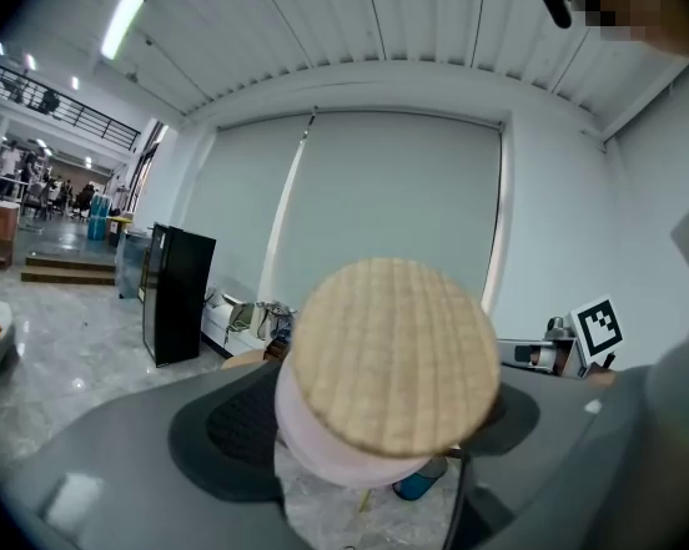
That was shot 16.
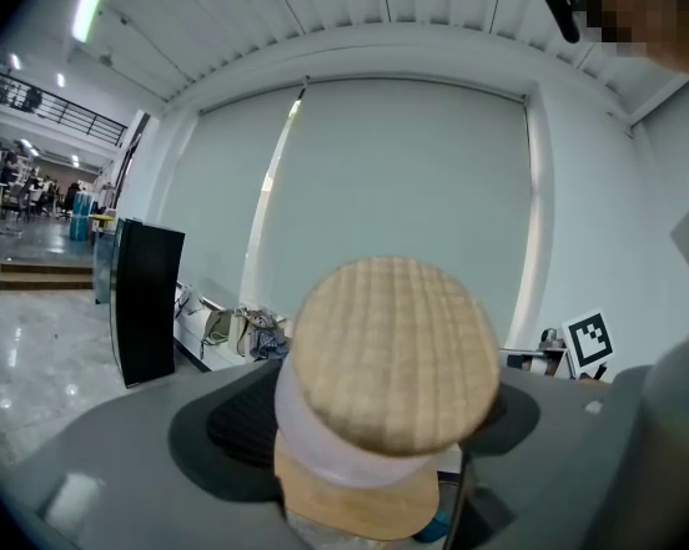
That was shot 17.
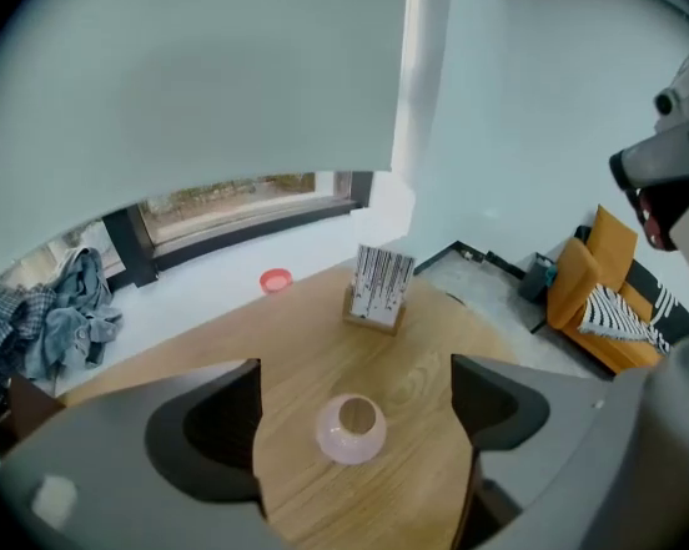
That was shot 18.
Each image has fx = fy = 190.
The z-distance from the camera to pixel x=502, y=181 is 3.4 ft.
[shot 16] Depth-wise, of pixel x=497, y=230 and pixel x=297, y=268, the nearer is pixel x=497, y=230.
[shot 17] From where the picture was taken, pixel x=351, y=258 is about 3.6 ft away.
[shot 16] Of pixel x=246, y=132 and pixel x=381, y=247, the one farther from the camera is pixel x=246, y=132.
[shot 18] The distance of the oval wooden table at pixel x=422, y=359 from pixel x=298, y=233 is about 2.0 ft.
